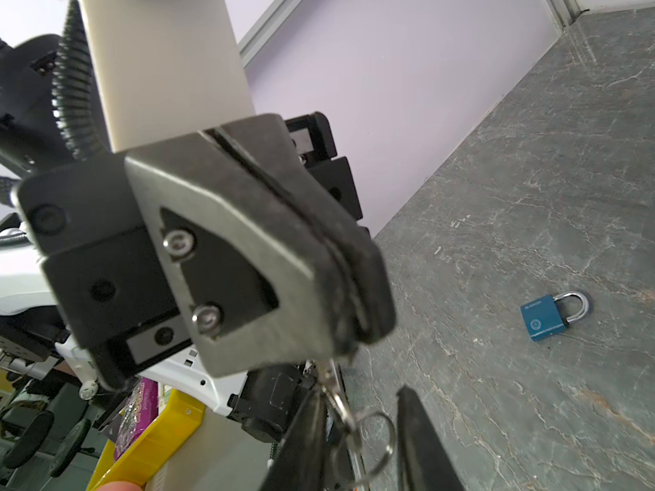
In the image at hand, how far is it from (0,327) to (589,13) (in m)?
0.924

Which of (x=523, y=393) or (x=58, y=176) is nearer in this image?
(x=58, y=176)

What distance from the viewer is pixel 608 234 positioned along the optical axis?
0.348 m

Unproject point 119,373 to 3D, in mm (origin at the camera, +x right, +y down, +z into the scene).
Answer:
(-65, 37, 122)

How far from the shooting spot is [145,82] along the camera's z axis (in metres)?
0.110

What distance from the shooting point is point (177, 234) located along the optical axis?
0.097 metres

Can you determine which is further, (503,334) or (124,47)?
(503,334)

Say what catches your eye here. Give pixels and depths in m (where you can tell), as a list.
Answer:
- blue padlock (546, 318): 0.345 m
- key ring (372, 443)
- small silver key (343, 411)

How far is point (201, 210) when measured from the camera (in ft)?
0.256

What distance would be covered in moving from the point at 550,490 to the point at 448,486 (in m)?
0.316

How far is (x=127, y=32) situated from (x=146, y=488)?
0.966m

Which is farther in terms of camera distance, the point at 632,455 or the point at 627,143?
the point at 627,143

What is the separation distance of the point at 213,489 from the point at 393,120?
2.248ft

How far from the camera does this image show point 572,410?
302 millimetres

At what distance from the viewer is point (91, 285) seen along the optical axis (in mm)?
109

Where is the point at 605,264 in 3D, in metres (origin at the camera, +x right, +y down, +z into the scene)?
(0.284, 0.018, 0.336)

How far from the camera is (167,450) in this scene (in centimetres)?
81.2

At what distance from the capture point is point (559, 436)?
0.990 ft
